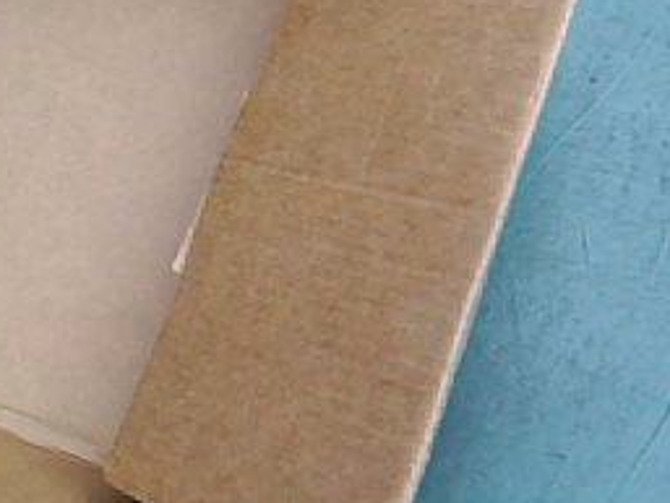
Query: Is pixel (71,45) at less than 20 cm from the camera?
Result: No.
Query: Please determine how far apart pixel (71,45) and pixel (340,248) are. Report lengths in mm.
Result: 161 mm or so.
